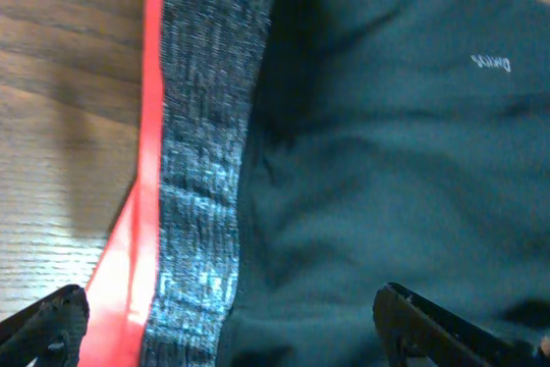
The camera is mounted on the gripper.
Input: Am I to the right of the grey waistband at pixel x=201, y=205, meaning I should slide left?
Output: yep
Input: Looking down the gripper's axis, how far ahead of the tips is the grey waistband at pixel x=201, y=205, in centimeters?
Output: Close to 5.2 cm.
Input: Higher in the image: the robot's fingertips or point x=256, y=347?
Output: The robot's fingertips are higher in the image.
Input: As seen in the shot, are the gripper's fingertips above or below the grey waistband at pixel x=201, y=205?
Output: In the shot, the gripper's fingertips are below the grey waistband at pixel x=201, y=205.
